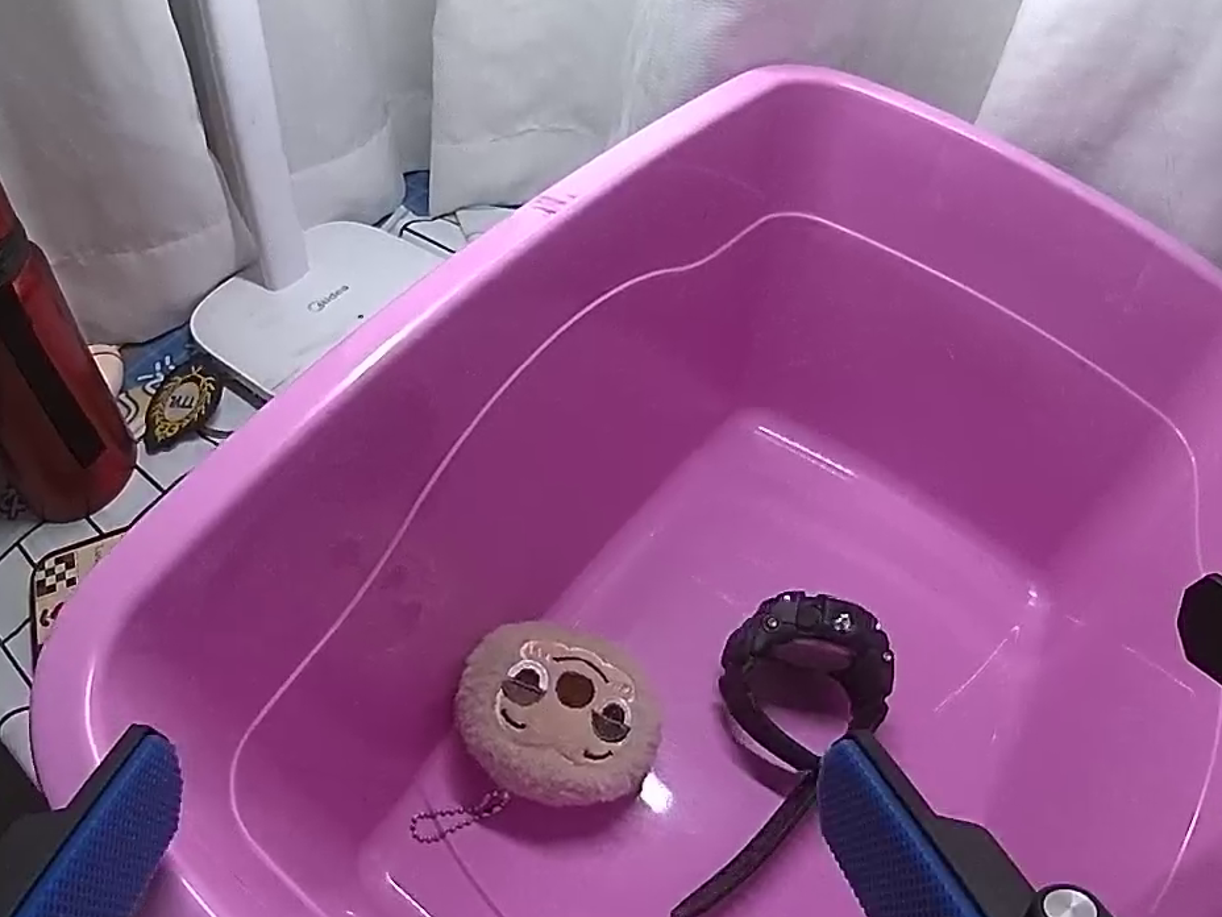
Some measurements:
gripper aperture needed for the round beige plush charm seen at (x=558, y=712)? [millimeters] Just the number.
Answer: 74
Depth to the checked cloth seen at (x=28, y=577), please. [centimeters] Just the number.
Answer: 36.5
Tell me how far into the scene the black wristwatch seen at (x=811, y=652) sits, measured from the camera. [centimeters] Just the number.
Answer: 29.1
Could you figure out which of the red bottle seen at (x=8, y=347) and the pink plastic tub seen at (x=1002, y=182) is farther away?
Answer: red bottle
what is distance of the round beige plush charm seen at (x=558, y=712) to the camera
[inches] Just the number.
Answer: 10.8
